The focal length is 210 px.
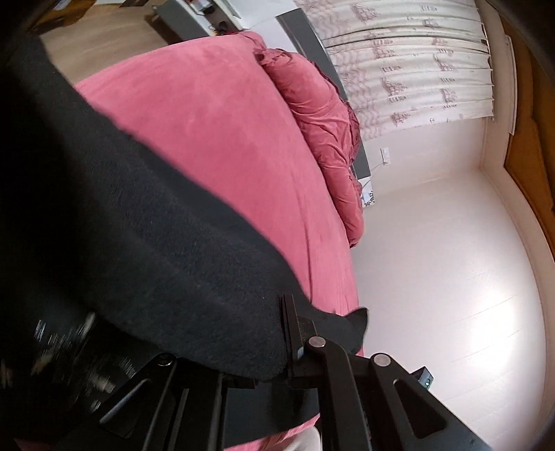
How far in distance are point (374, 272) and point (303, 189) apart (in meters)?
1.765

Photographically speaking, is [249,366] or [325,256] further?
[325,256]

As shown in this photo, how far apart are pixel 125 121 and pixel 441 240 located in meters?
2.611

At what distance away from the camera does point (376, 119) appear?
1630mm

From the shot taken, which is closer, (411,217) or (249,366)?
(249,366)

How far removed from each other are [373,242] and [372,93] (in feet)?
5.261

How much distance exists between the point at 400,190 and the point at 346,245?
1.658m

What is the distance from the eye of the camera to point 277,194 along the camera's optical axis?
455 millimetres

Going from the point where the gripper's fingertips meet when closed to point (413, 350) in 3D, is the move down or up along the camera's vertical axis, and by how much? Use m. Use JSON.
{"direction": "down", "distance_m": 0.945}

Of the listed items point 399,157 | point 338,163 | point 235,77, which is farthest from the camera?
point 399,157

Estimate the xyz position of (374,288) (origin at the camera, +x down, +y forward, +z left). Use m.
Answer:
(0.482, 1.973, -1.031)

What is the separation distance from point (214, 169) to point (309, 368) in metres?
0.270

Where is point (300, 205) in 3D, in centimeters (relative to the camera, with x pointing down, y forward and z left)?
(-10.5, 60.2, -7.8)

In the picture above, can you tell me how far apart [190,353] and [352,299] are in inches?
48.34

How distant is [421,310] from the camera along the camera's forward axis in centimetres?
159.2

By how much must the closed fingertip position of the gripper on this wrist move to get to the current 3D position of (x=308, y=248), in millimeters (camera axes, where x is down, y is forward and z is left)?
(-16, 438, -96)

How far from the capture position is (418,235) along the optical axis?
1998mm

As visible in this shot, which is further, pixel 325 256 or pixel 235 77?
pixel 325 256

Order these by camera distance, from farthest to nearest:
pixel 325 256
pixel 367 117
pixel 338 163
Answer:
pixel 367 117 → pixel 338 163 → pixel 325 256

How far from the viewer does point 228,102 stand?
35.9 centimetres

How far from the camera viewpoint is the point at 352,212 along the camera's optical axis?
4.940ft

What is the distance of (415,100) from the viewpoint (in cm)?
134.4

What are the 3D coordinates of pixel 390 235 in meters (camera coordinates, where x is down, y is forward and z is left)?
(-0.069, 2.192, -1.352)

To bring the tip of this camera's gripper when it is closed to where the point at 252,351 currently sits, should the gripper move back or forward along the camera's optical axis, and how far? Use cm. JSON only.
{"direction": "back", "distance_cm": 6.0}

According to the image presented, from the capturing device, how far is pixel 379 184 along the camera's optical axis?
2359 millimetres

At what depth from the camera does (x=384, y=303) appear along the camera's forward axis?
6.030ft

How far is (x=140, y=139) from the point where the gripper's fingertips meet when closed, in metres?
0.206
